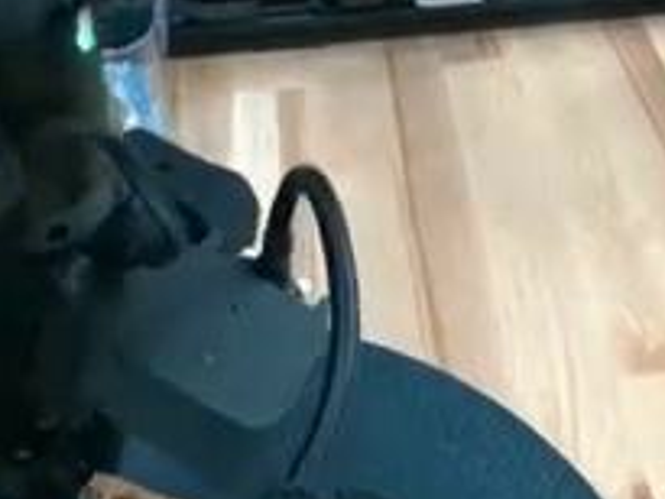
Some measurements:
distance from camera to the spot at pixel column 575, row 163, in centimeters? That's 60.5 centimeters.
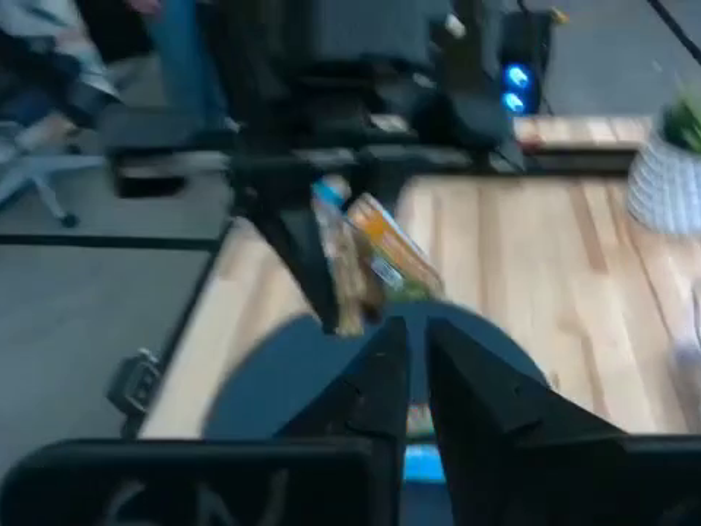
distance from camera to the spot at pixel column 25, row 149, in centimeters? That's 226.1 centimeters.
